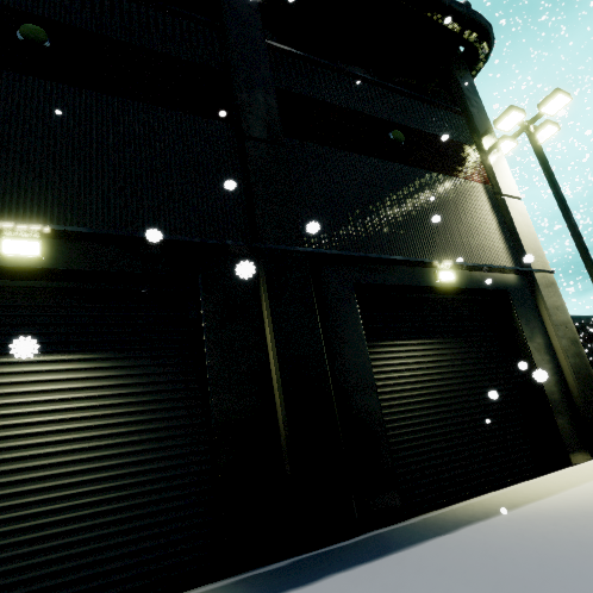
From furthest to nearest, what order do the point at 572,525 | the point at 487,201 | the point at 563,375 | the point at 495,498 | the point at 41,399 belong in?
1. the point at 487,201
2. the point at 563,375
3. the point at 495,498
4. the point at 41,399
5. the point at 572,525

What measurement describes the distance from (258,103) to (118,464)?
7394mm

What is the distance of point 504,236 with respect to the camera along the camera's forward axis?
10890 mm

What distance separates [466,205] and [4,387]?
1091cm

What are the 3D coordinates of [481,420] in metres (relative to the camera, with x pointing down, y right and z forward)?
(2.76, 4.11, 8.16)

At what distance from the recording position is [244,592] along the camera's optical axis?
403 cm

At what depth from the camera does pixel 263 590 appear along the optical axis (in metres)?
4.00

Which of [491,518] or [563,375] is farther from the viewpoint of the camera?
[563,375]

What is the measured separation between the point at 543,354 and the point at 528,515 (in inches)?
224

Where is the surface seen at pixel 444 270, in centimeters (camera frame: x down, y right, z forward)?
(-58, 348, 887)

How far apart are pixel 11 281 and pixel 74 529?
352 cm

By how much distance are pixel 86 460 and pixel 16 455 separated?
78 cm

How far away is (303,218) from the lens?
7.91 m

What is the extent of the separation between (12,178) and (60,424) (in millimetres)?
3662

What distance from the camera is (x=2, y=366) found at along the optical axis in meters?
5.06

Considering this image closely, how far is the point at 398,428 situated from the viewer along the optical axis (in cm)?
719

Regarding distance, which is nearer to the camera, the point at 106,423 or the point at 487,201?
the point at 106,423

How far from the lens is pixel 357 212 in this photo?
8.68m

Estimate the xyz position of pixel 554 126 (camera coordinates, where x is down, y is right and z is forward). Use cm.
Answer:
(-543, 833, 1245)

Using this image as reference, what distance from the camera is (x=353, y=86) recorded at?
10619mm

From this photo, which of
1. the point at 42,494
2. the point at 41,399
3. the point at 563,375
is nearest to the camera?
the point at 42,494

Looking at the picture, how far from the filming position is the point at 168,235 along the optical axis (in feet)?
20.3

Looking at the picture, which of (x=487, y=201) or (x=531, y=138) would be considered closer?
(x=487, y=201)
